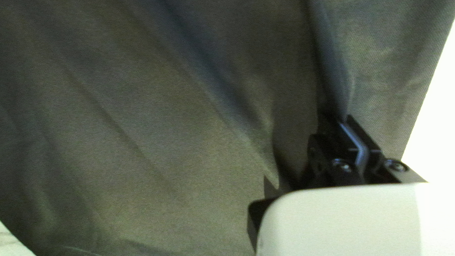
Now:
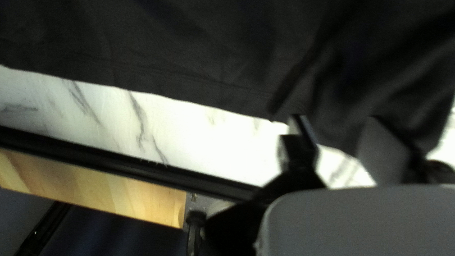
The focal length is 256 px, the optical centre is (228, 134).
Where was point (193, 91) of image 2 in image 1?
out of view
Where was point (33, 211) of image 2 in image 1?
out of view
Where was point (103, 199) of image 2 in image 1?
out of view
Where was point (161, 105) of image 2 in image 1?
out of view
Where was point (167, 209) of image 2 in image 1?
out of view
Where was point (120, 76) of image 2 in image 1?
out of view
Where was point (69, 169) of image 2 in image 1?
out of view
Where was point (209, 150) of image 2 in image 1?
out of view
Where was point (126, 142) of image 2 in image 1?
out of view
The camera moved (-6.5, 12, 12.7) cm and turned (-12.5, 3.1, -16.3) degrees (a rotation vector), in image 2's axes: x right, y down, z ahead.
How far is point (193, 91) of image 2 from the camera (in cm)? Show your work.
In image 1: out of view, so can't triangulate
Depth by eye ≈ 19.9 cm
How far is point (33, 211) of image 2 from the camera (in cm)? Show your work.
In image 1: out of view, so can't triangulate
Depth by eye ≈ 53.2 cm
